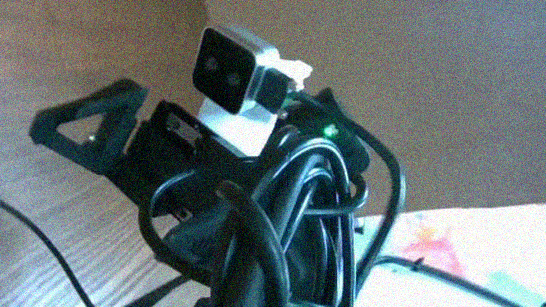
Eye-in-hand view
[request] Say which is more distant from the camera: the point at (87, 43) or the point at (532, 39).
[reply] The point at (532, 39).
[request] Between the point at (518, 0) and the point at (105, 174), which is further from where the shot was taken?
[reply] The point at (518, 0).
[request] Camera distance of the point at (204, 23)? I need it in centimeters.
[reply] ~80.0cm.
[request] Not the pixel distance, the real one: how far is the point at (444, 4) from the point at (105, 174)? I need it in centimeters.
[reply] ~69.9cm.
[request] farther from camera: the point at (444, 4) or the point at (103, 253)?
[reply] The point at (444, 4).
